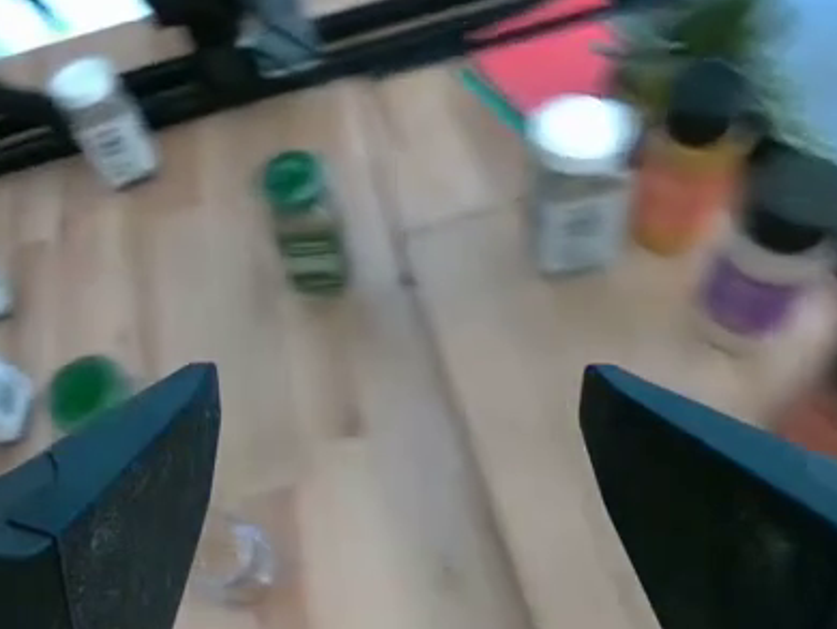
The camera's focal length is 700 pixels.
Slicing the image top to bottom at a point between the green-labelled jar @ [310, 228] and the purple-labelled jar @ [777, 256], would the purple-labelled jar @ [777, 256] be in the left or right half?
right

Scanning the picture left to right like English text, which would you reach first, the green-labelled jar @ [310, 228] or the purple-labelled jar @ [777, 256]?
the green-labelled jar

